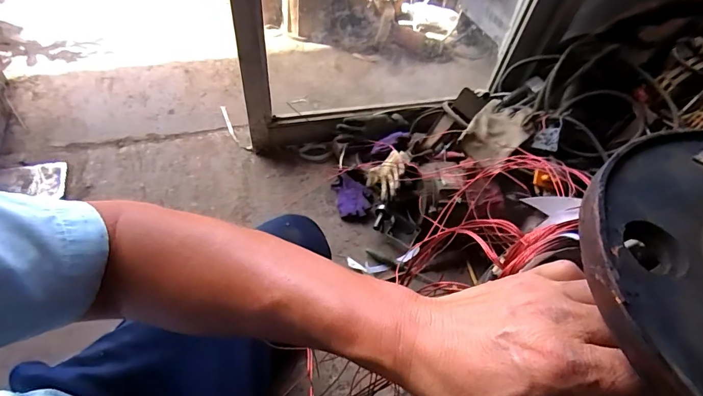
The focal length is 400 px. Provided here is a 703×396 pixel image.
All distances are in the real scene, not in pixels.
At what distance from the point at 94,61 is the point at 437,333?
161.8cm

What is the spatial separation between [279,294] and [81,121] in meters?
1.219

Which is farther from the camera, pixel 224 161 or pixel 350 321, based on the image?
pixel 224 161

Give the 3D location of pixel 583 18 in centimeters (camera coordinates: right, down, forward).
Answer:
(63.6, -49.1, 110.3)

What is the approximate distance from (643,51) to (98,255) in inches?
50.66

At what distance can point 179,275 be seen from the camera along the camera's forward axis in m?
0.277

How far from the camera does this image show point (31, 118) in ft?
3.833

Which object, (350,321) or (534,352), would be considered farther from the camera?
(350,321)

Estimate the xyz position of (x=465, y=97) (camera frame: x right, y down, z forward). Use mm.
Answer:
(281, -250, 998)

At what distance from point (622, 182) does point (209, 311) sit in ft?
0.879

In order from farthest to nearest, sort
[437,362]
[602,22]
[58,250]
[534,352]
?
[602,22] → [58,250] → [437,362] → [534,352]

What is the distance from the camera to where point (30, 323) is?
24.8 cm

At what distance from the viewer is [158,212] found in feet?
1.004

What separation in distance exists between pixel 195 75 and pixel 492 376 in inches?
53.35

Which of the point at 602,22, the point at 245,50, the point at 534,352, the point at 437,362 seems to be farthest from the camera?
the point at 602,22

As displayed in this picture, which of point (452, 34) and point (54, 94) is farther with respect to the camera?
point (452, 34)

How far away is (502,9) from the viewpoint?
1.262 meters

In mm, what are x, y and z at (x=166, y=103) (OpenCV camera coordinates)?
(-574, -291, 1246)

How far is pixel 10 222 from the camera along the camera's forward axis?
0.242 metres

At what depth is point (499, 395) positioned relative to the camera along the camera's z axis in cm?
19.2

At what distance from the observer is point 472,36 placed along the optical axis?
1506mm

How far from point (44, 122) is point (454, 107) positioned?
1157mm

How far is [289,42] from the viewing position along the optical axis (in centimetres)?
147.4
